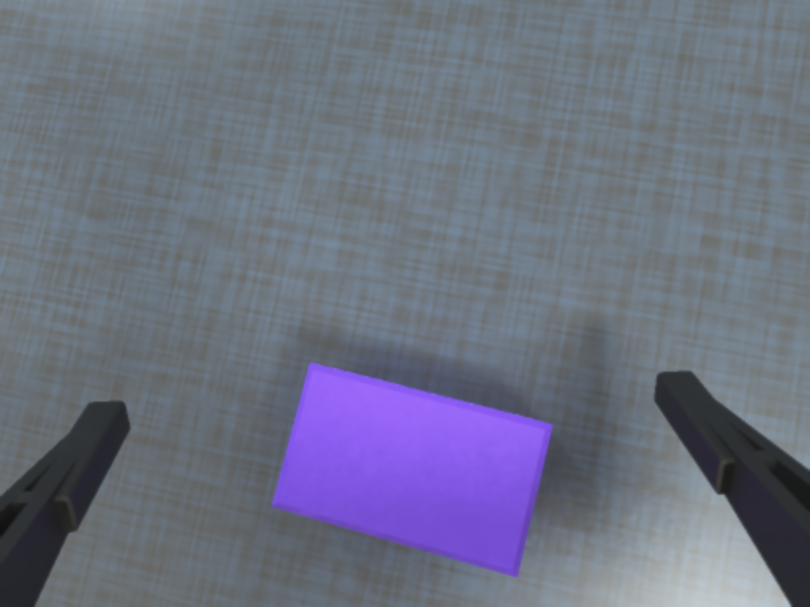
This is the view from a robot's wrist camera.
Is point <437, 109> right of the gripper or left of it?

right

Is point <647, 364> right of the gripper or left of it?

right

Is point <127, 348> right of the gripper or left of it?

left

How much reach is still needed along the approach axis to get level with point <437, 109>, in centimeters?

7.2

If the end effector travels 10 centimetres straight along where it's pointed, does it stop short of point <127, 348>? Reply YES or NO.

NO

